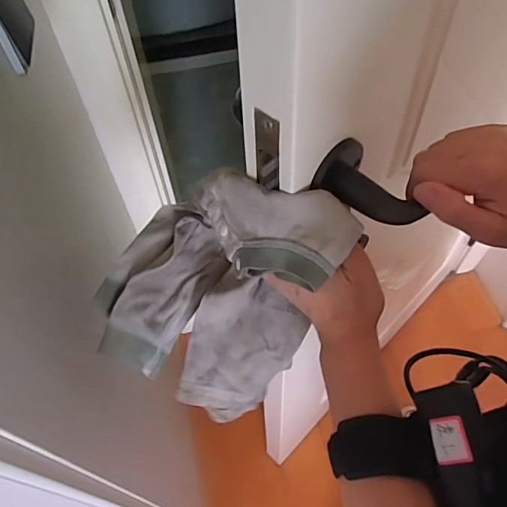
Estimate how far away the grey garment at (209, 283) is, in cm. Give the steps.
Opposite edges: (320, 190), (182, 403)
Physical size ≈ 20.3 cm
Size in the image = √((320 - 182)² + (403 - 190)²) = 254 px
Focal length ≈ 450 px
Distance = focal length · physical size / size in the image = 450 · 20.3 / 254 = 36.0 cm
